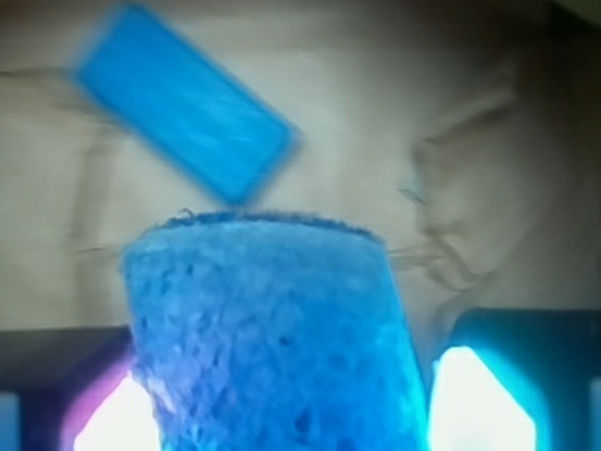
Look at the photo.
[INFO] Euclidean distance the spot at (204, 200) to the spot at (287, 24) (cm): 6.3
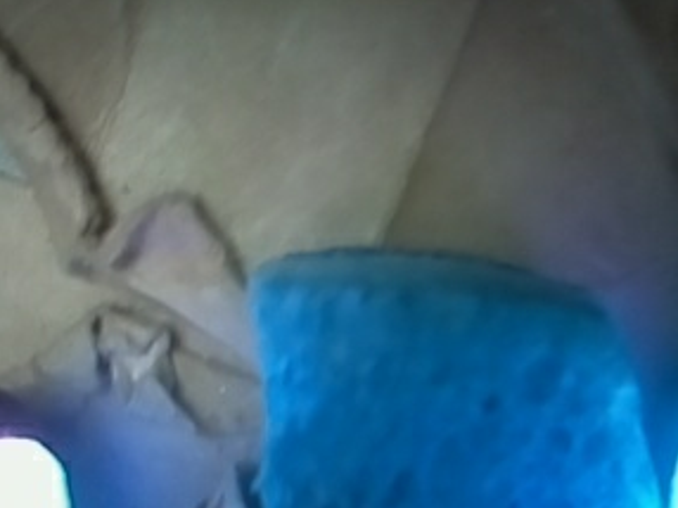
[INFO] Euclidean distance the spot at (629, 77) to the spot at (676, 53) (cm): 0.5
